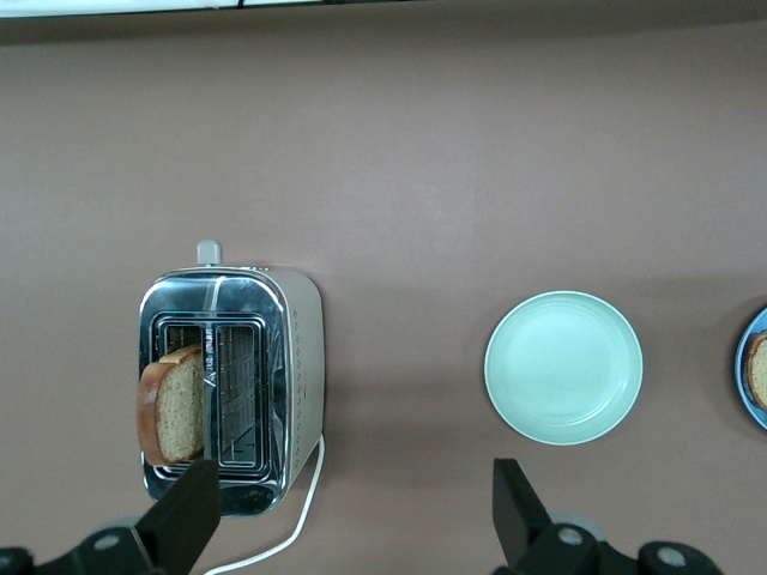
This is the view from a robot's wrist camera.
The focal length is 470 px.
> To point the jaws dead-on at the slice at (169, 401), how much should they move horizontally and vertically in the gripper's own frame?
left by 192 millimeters, down by 62 millimeters
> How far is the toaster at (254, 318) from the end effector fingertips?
308 millimeters
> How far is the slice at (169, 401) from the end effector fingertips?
327 millimeters
